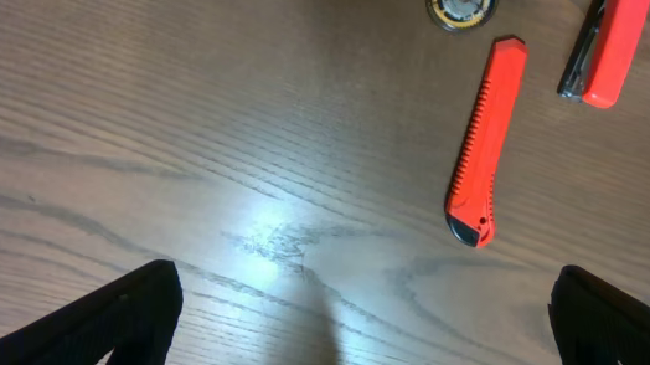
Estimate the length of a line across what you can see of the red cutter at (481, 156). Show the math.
Actual span ≈ 14.4 cm
Edges: (465, 242), (503, 39)
Span in pixels = sqrt((503 - 465)^2 + (242 - 39)^2) = 207 px
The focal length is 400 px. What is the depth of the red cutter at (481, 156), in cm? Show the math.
Depth = focal length * actual span / span in pixels = 400 * 14.4 / 207 = 27.8 cm
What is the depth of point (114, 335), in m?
0.072
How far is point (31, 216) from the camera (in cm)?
28.1
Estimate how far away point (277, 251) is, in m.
0.295
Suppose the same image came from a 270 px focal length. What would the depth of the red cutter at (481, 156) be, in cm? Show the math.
Depth = focal length * actual span / span in pixels = 270 * 14.4 / 207 = 18.8 cm
